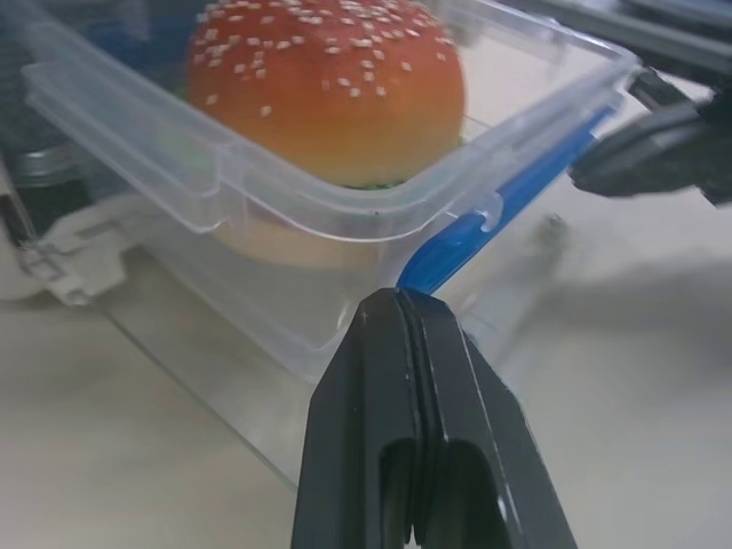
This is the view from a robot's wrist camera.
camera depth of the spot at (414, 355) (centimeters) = 7
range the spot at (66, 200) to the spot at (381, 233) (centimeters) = 13
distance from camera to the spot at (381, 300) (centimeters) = 8
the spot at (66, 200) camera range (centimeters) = 16
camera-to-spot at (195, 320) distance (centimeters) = 17
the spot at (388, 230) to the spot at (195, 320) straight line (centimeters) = 11
